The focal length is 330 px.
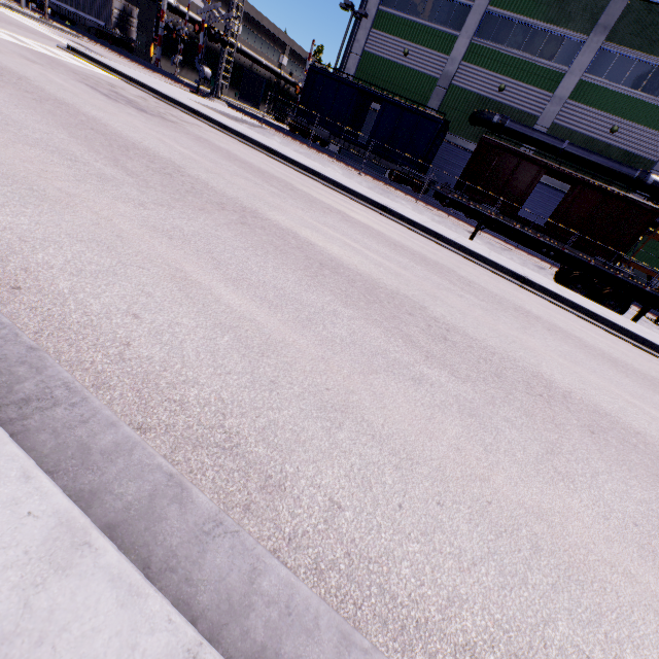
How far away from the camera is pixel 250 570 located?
48.9 inches

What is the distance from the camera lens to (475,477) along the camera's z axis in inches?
88.7

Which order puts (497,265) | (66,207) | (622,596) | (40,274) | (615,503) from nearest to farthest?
(622,596)
(40,274)
(615,503)
(66,207)
(497,265)

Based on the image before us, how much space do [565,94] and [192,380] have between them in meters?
31.4

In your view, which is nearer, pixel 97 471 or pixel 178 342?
pixel 97 471

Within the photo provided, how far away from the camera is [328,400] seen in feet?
7.63

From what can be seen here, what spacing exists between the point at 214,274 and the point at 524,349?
4.56 meters

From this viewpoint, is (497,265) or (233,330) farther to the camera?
(497,265)

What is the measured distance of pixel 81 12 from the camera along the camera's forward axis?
33250 mm

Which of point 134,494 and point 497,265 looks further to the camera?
point 497,265

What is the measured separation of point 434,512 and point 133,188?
482 cm

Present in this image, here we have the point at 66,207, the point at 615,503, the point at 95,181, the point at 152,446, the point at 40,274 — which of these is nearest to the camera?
the point at 152,446

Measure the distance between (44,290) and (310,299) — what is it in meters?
2.18

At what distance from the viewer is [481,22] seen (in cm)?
2367

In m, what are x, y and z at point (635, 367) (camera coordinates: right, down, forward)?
(6.52, 0.80, 7.02)

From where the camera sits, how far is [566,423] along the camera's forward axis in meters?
3.48

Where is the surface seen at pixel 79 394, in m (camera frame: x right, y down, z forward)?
(-1.18, 0.31, 1.56)

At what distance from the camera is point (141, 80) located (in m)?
14.5

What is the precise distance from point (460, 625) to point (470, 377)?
239 cm

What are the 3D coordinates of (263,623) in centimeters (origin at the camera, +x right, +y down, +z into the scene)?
(-23, 101, 113)

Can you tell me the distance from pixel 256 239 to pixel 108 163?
8.01 feet

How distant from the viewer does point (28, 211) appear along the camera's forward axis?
282 cm

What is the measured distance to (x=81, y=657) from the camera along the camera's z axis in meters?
0.78
